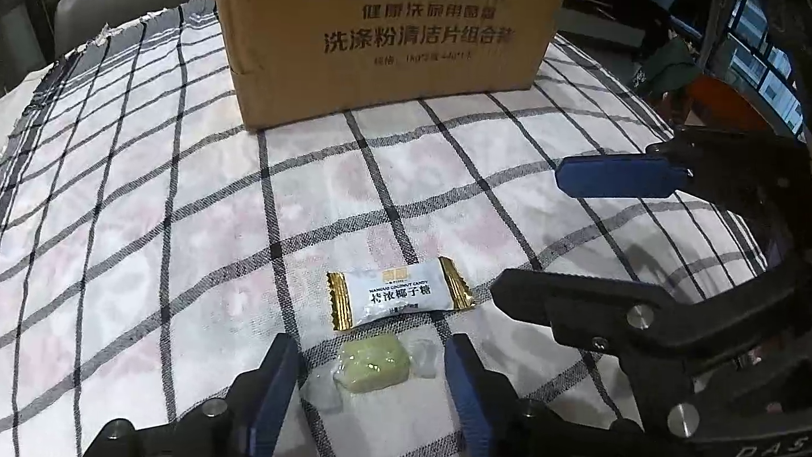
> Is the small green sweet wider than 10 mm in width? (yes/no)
yes
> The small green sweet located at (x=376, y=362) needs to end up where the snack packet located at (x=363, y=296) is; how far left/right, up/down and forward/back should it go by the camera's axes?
5 mm to the left, 23 mm up, 16 mm forward
